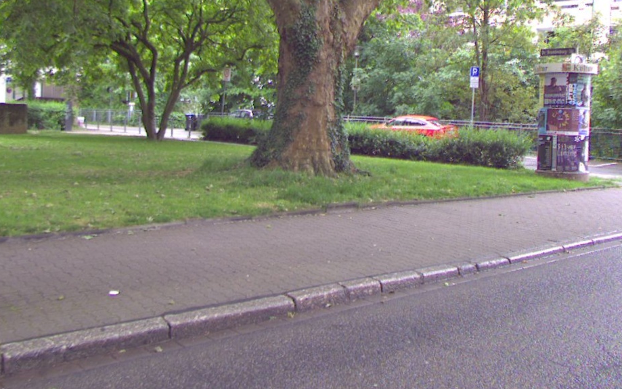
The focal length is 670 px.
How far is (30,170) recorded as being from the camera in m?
12.4

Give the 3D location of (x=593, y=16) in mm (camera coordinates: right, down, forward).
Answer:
(14956, -9110, 35431)

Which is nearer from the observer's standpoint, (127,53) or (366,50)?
(127,53)

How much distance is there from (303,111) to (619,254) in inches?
228

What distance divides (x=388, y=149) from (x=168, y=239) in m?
16.5

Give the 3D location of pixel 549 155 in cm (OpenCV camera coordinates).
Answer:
(584, -93, 1662)

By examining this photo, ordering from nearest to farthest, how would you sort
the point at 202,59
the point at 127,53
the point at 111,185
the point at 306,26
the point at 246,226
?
the point at 246,226
the point at 111,185
the point at 306,26
the point at 127,53
the point at 202,59

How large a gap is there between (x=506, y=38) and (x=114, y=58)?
19.1m

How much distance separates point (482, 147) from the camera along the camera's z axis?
21.3 m

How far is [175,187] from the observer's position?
10.5m

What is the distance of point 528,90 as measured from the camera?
3414cm

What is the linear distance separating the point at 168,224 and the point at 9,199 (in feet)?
7.34

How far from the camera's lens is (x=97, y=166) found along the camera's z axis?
13663 mm

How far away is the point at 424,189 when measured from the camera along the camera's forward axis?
1190 cm

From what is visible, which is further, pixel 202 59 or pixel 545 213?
pixel 202 59

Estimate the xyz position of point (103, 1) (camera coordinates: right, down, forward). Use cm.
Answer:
(-703, -628, 2208)

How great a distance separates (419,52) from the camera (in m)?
35.3

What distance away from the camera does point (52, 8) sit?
55.5 ft

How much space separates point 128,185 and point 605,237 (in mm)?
6953

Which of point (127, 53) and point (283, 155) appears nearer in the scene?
point (283, 155)

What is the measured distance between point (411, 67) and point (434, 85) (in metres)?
3.88

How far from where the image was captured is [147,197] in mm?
9323

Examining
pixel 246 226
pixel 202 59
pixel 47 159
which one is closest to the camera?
pixel 246 226
